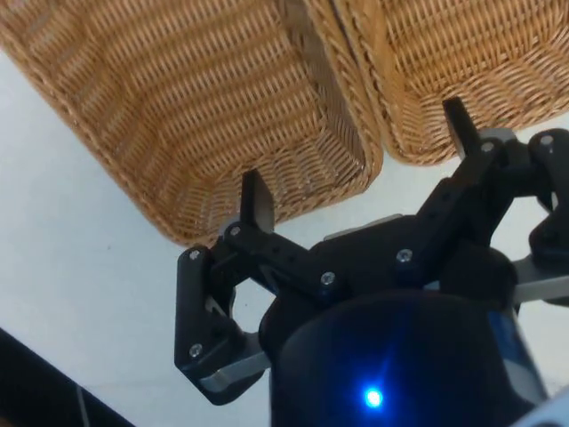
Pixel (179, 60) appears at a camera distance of 41.8 centimetres.
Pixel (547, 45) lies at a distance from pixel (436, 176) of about 14.2 centimetres.
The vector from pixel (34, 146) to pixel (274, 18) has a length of 23.1 centimetres.
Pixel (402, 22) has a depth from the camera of 41.0 centimetres.
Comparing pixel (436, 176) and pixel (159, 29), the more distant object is pixel (436, 176).
